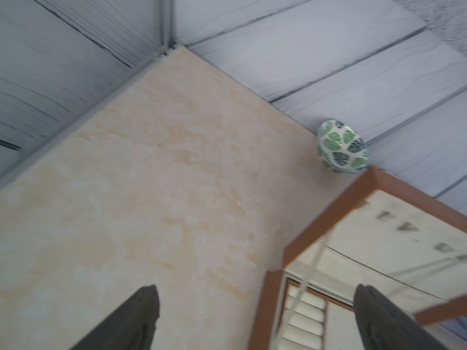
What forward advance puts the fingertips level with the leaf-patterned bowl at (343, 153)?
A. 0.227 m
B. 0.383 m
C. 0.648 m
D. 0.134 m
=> B.
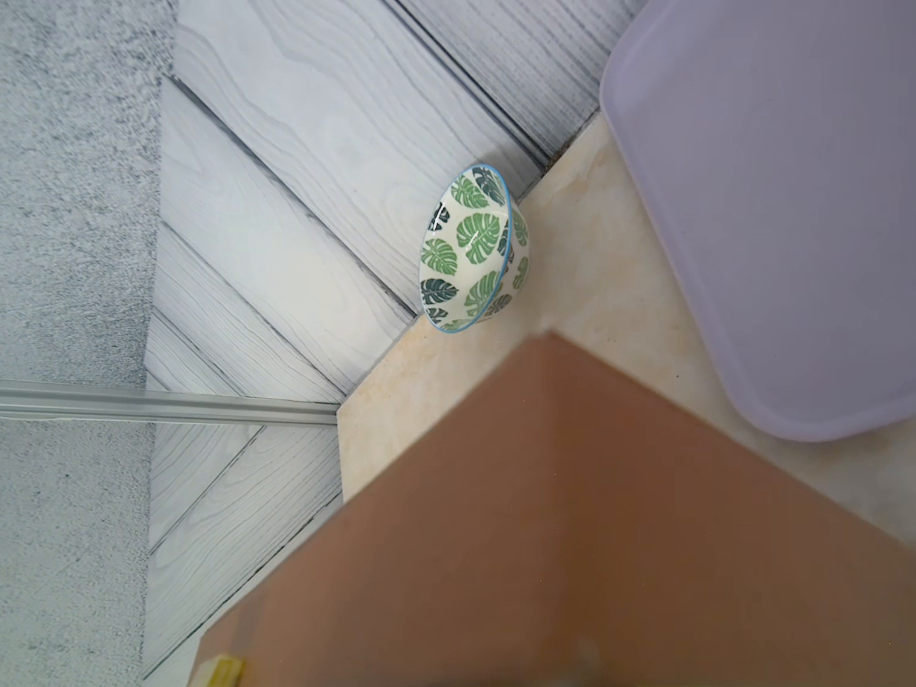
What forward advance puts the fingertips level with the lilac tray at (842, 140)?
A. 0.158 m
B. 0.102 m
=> A.
